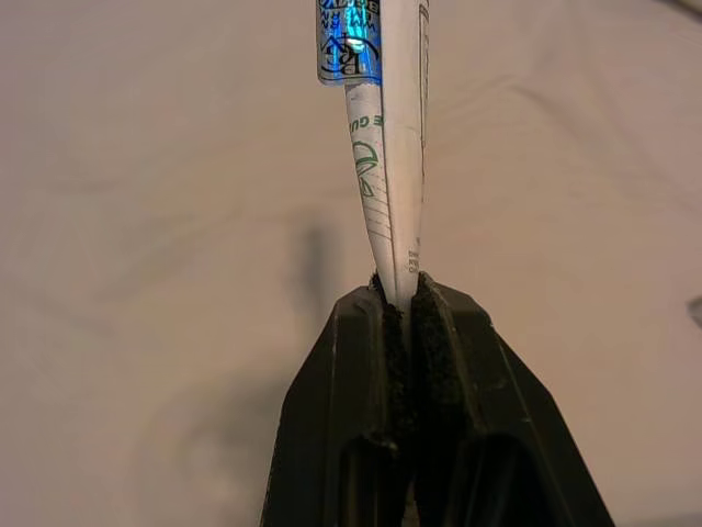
Give me the direct distance from the spot at 342,316 to the spot at 407,116. In inches, please. Number only. -> 1.9
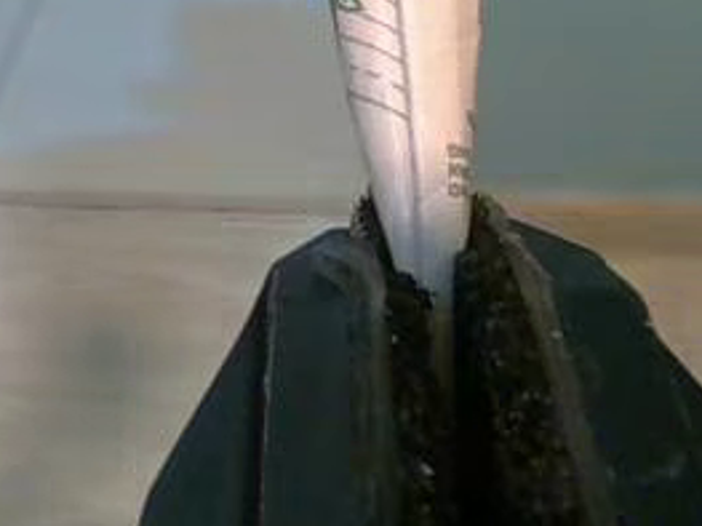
Give me the direct distance from the spot at 238,225 to the spot at 129,271. In inches, please. Number only. -> 4.3
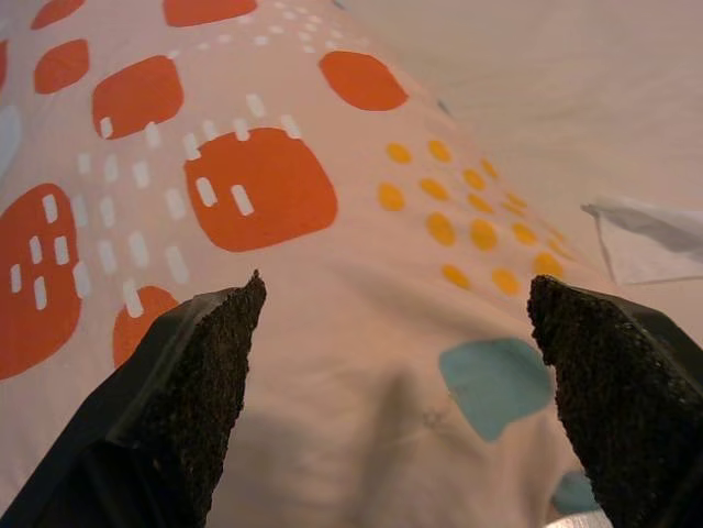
Give me the direct distance from the printed fabric near 252,187 to the spot at 190,466. In inches, please. Number only. -> 6.0
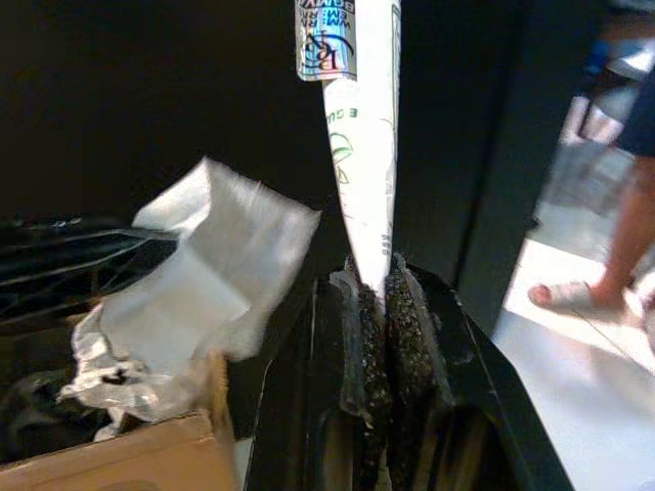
Give me the direct distance from the spot at 365,203 to the long white printed tube near 359,123. In inches, please. Number only. -> 0.7
